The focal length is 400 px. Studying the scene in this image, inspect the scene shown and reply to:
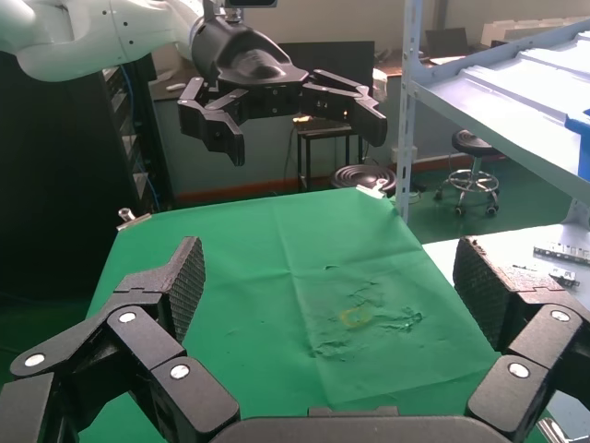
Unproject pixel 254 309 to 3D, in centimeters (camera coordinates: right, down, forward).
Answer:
(-6.3, 13.9, 63.6)

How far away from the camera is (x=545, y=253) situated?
2.776ft

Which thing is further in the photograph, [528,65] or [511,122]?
[528,65]

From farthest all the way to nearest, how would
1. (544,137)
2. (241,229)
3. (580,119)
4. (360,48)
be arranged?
(360,48) → (241,229) → (544,137) → (580,119)

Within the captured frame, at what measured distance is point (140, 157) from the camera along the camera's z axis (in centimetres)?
207.6

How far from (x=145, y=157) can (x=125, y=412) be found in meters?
1.788

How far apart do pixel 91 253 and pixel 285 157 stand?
1.229 metres

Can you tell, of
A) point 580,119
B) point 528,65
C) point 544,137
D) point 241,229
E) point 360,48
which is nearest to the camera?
point 580,119

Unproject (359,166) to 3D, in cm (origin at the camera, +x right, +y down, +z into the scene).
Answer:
(33.2, -27.9, 204.3)

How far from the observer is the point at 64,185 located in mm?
1609

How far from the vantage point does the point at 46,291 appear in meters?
1.841

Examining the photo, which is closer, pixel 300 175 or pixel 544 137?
pixel 544 137

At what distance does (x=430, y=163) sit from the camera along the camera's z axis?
2.706 meters

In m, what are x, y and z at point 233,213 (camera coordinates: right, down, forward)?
(-0.133, -0.017, 0.885)

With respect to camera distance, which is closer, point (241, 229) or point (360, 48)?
point (241, 229)

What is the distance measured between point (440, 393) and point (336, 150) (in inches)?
83.52

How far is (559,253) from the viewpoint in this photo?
0.833 m

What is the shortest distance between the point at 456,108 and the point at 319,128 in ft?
5.346

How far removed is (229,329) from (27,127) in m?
1.334

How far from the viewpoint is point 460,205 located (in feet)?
7.355

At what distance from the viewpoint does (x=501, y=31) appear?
2.256 meters

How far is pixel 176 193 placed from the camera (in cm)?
250.6

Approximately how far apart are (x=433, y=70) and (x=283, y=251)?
0.420 metres
